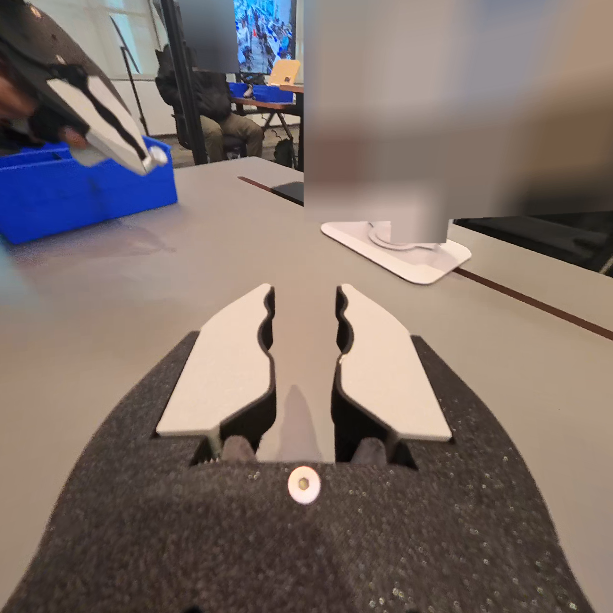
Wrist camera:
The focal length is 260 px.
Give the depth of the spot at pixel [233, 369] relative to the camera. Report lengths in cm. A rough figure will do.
I'd say 8 cm.
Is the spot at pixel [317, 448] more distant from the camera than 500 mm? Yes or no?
no
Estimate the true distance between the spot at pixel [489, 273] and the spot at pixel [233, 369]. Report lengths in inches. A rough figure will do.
Roughly 17 in.
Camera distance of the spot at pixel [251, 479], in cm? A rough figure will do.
Approximately 5 cm.
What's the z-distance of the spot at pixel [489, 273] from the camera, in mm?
Roughly 397 mm from the viewpoint.
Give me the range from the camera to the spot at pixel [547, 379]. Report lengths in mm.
Approximately 259 mm.
